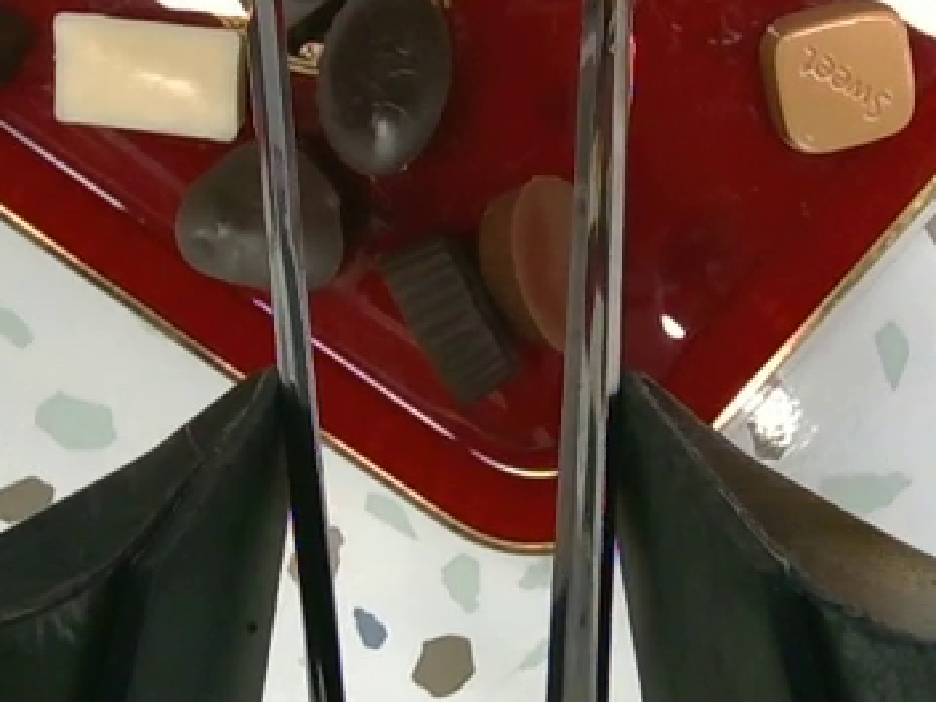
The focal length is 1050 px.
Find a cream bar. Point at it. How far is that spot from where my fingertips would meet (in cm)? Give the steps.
Where the fingertips would meet: pixel (450, 397), depth ≈ 14.9 cm
Cream bar: pixel (134, 75), depth ≈ 19.9 cm
Ahead = object depth − fingertip depth = 19.9 − 14.9 = 5.0 cm
Right of the fingertips ≈ -6.1 cm
Down from the fingertips ≈ -5.5 cm
Total distance = √(ahead² + right² + down²) = √(5.0² + (-6.1)² + (-5.5)²) = 9.6 cm
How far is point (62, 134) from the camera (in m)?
0.220
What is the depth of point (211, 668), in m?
0.098
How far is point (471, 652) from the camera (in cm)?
25.4
